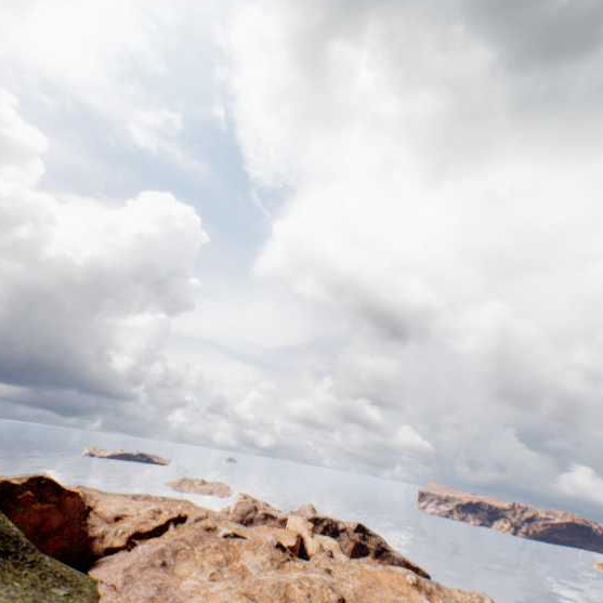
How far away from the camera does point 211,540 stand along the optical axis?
5422 cm

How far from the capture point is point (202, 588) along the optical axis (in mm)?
37705

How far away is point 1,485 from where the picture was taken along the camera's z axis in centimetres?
4061

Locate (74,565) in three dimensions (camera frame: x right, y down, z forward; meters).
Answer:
(-27.45, 32.06, 45.11)

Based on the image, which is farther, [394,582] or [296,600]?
[394,582]

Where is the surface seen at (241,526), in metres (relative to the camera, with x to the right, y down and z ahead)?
(-12.85, 50.02, 80.48)

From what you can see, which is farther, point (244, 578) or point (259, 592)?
point (244, 578)

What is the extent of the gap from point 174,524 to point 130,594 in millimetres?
36381

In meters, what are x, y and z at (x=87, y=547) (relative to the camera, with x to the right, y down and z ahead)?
(-28.23, 32.53, 49.02)

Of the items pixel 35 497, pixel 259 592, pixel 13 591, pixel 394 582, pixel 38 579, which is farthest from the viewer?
pixel 394 582

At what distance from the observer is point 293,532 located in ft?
254

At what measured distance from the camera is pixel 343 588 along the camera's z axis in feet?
147

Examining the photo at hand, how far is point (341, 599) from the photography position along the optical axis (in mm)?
39477

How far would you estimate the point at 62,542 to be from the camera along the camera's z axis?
4607 cm

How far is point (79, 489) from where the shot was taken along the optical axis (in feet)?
223

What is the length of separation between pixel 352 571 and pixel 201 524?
25897 millimetres

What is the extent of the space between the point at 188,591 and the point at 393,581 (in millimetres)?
28783

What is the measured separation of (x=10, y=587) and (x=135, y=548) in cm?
3357

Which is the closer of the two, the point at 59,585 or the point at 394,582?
the point at 59,585

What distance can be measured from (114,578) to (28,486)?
16.6 m

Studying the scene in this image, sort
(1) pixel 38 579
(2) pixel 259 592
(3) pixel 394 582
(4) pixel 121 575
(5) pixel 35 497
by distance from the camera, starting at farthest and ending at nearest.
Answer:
(3) pixel 394 582
(5) pixel 35 497
(2) pixel 259 592
(4) pixel 121 575
(1) pixel 38 579

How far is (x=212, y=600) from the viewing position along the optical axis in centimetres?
3568

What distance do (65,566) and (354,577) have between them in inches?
1373
